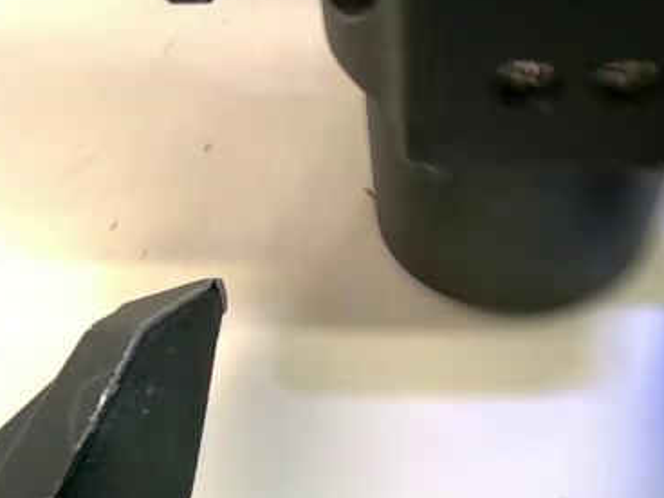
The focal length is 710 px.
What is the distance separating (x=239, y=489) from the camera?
9.6cm

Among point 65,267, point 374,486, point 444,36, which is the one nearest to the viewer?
point 444,36

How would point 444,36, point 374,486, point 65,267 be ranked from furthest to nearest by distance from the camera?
1. point 65,267
2. point 374,486
3. point 444,36

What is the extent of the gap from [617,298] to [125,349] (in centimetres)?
7.4

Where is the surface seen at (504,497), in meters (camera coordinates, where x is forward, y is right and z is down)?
(0.092, 0.023, 0.033)

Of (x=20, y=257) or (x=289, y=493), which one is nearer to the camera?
(x=289, y=493)

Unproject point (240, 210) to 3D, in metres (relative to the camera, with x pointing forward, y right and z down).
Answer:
(0.126, -0.016, -0.007)

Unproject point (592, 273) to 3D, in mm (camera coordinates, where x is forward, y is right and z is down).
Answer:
(103, 39, 4)

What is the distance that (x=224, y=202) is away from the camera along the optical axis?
128 mm

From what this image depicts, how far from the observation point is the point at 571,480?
3.63 inches

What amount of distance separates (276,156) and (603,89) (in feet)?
0.256

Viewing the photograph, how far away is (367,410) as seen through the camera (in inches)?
4.01

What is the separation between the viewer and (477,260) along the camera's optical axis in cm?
10.1

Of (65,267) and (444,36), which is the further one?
(65,267)

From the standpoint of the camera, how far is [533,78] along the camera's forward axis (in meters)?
0.063

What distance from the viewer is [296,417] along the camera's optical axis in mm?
102

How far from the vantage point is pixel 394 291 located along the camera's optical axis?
114mm

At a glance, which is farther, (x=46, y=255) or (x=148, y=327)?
(x=46, y=255)

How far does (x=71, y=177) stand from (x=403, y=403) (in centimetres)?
7.5

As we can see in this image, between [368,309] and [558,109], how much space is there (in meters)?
0.054

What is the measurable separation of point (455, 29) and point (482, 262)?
0.153 ft

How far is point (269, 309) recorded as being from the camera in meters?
0.114
